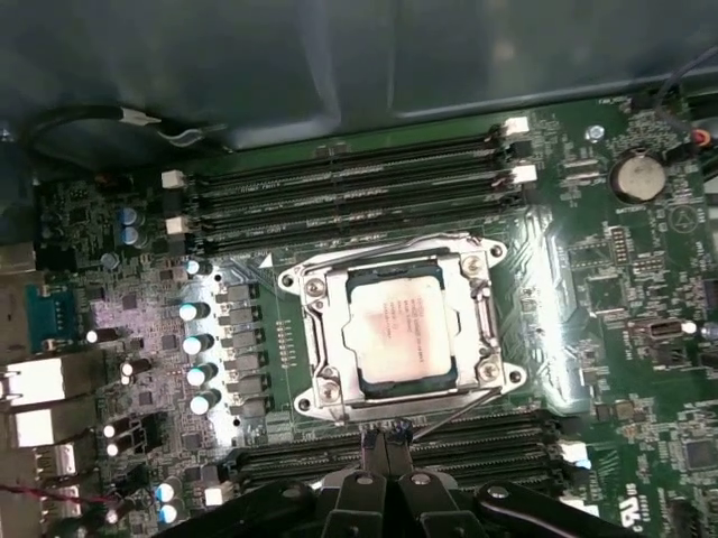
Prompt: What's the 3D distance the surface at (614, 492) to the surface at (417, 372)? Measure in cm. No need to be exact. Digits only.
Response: 10

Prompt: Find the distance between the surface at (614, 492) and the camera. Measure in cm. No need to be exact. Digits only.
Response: 19

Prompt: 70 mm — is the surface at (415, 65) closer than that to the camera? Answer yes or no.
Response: no

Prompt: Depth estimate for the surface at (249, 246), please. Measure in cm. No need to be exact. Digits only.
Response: 20

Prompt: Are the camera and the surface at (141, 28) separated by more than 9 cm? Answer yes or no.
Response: yes

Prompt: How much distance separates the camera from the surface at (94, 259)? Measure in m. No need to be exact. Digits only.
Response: 0.21

